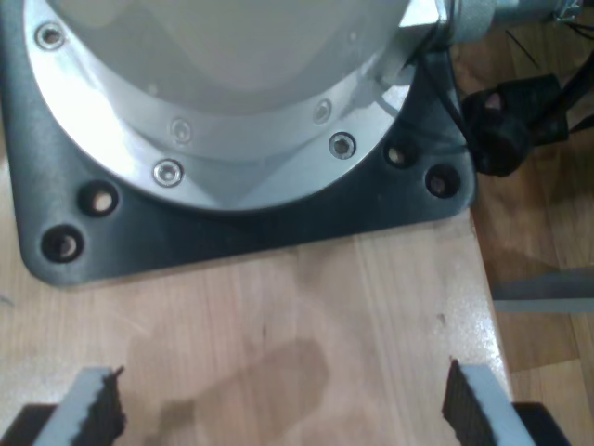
Next, the distance between the black base plate at column 232, row 231 and the spot at pixel column 18, row 374. (Unit: meters) Leave out the unit.
0.078
Depth to the black base plate at column 232, row 231, please. (Unit: meters) Leave out the unit.
0.165
Estimate depth: the spot at pixel column 27, row 301. (Unit: meters) Leave out the unit.
0.174
Estimate how far from the lens the spot at pixel column 6, row 80 is. (Unit: meters) Leave out the unit.
0.174
Tell me the distance between the camera and the spot at pixel column 326, row 318. (Unit: meters) Leave out the unit.
0.185
